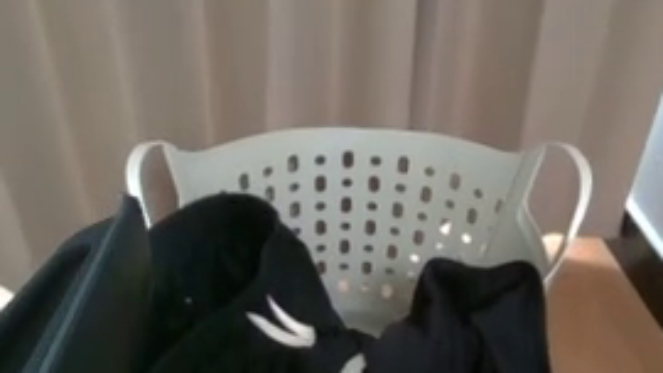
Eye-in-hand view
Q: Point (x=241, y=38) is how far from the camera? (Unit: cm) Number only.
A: 94.9
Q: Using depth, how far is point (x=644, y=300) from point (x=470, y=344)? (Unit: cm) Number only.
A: 59.3
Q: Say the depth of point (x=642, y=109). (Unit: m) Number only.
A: 1.132
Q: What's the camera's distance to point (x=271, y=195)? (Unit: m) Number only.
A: 1.014
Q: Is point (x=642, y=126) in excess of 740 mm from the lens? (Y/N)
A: Y
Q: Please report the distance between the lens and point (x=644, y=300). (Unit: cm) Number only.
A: 117.0
